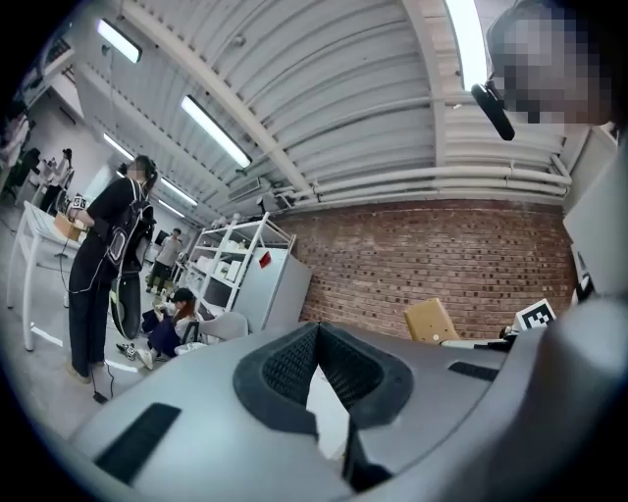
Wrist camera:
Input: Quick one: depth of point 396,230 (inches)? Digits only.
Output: 64.0
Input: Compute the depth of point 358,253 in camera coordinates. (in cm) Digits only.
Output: 174.6
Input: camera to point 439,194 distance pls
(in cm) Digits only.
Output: 141.0
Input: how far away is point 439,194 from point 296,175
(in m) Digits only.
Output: 1.984
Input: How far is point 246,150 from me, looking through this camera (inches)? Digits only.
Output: 79.6
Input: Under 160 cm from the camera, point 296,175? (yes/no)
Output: no
